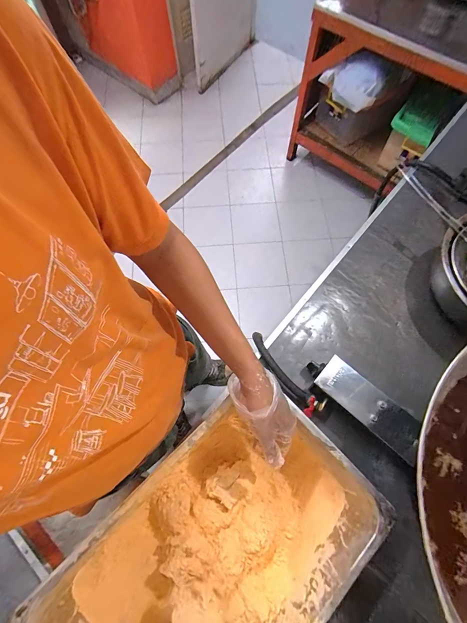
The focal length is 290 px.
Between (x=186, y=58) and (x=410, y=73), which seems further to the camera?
(x=186, y=58)

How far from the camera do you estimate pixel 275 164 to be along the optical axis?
2.124 m

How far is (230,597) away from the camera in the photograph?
19.10 inches

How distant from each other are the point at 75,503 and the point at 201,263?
0.355 metres

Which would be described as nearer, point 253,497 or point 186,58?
point 253,497

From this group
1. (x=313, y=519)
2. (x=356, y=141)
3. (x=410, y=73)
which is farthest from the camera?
(x=356, y=141)

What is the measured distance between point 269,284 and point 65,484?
1518mm

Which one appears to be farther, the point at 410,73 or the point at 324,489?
the point at 410,73

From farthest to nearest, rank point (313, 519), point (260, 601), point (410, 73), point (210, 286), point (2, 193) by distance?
point (410, 73), point (313, 519), point (260, 601), point (210, 286), point (2, 193)

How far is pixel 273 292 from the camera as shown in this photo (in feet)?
5.662

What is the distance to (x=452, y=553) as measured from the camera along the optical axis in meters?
0.381

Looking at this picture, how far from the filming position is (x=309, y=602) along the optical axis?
18.12 inches

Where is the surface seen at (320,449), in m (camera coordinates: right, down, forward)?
(0.161, 0.256, 0.538)

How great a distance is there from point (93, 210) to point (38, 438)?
0.696 ft

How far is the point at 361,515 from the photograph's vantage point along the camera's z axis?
520 millimetres

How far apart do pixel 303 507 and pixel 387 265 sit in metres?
0.645

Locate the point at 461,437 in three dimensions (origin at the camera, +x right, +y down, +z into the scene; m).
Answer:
(0.342, 0.189, 0.436)

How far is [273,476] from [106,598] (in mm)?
370

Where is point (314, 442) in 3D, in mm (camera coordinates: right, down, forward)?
(150, 242, 536)

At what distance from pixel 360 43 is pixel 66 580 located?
6.597 feet

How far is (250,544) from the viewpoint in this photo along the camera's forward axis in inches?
20.36

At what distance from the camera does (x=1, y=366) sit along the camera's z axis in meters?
0.209

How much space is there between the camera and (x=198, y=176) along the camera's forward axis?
79.77 inches
